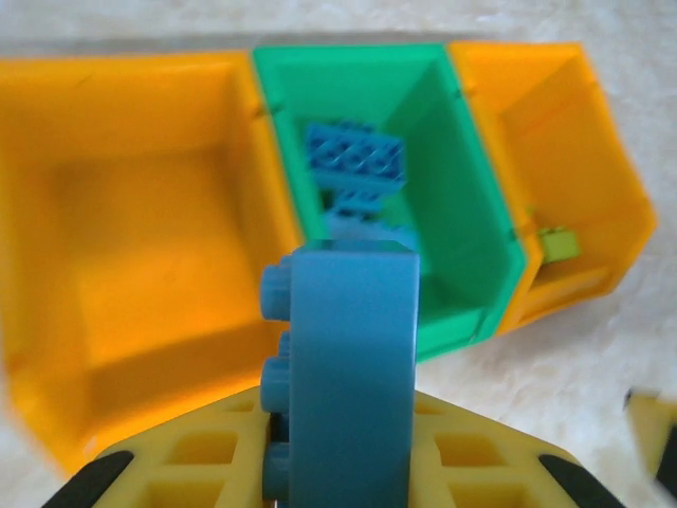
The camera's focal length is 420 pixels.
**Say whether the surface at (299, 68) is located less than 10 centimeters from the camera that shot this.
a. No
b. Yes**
a. No

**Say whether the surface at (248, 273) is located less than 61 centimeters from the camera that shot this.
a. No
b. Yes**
b. Yes

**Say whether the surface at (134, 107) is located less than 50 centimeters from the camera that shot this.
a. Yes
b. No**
a. Yes

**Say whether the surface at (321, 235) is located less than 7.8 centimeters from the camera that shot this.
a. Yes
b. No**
b. No

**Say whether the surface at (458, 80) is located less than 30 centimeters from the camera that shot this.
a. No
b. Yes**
b. Yes

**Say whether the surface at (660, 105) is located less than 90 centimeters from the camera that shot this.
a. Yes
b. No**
a. Yes

